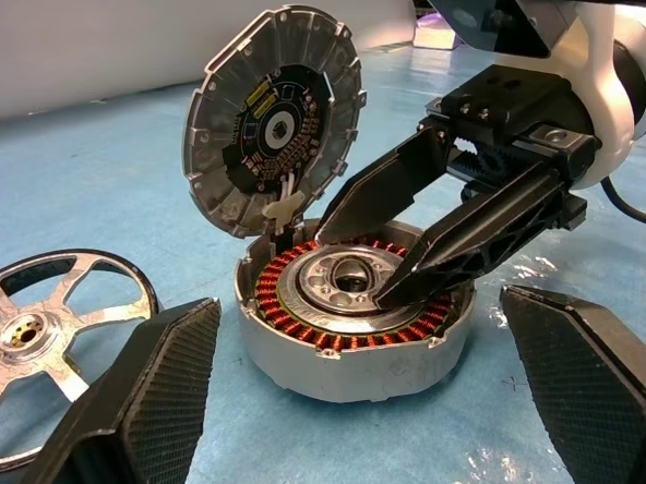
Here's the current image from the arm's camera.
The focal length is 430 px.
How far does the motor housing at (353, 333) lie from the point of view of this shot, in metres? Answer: 0.146 metres
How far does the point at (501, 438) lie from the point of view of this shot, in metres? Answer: 0.143 metres
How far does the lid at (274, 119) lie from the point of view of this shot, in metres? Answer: 0.169 metres
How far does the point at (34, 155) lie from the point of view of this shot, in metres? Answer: 0.370 metres
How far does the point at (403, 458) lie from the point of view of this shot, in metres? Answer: 0.136 metres
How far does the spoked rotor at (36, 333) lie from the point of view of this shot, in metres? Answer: 0.140 metres
